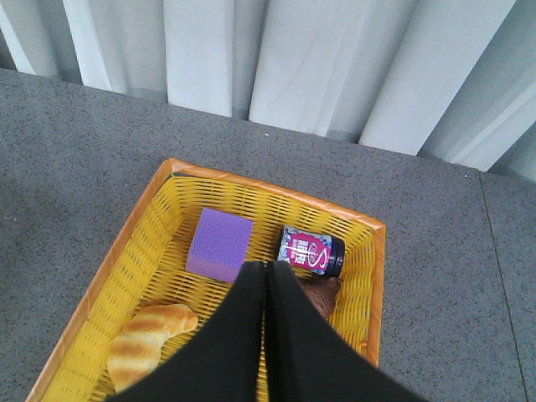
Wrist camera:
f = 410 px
> Working left-to-right across the frame, which of the jar seen at (316,253) and the purple block seen at (220,242) gets handled last, the jar seen at (316,253) or the purple block seen at (220,242)?
The jar.
> If I tell you to grab whichever is farther right in the image, which do you take, the jar seen at (316,253) or the croissant seen at (135,351)?
The jar.
> Bucketing x into two bins where bin 0 is the left half, which does the croissant seen at (135,351) fall in, column 1 or column 0?
Column 0.
> Which side edge, left or right, would the yellow basket seen at (140,274) leave the frame through if it took the shortest horizontal path out?
Left.
